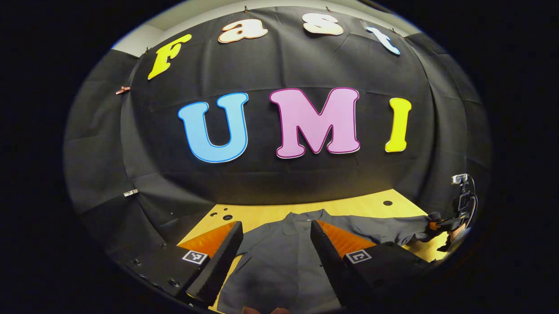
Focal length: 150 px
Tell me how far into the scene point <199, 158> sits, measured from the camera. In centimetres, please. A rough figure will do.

58 centimetres.

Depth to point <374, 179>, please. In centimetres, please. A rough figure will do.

Somewhere near 61 centimetres.

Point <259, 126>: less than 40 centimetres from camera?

No

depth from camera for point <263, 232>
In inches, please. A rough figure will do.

The camera is 20 inches from point <263, 232>.

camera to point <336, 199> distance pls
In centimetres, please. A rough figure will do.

68 centimetres.

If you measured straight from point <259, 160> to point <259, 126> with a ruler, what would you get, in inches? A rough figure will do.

6 inches or so.

